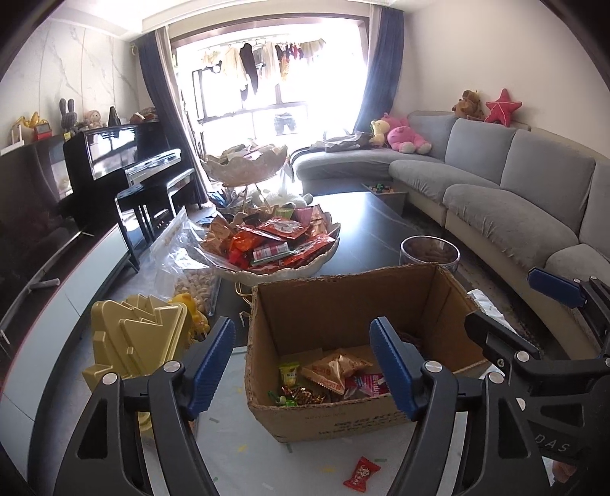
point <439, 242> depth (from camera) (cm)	34.1
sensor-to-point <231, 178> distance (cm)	43.2
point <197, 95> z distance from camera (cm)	298.4
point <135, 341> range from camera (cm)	20.6
